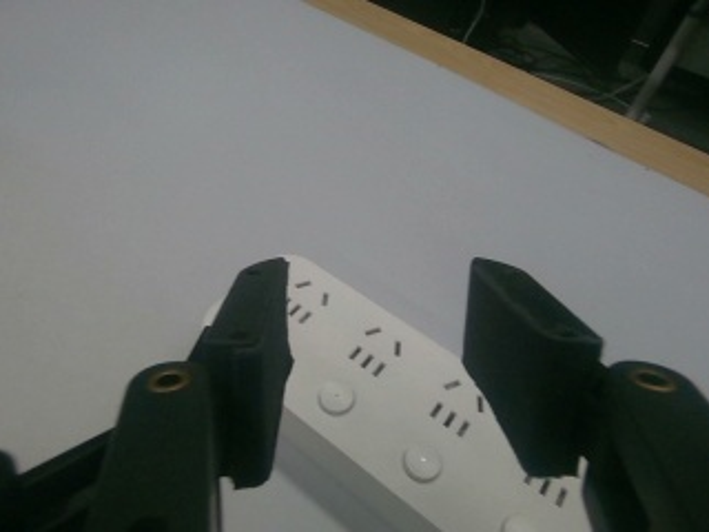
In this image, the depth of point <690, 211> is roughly 357 millimeters.
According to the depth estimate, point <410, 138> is 377 millimeters from the camera.
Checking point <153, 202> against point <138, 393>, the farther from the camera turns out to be point <153, 202>.
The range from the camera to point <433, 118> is 398 millimeters.
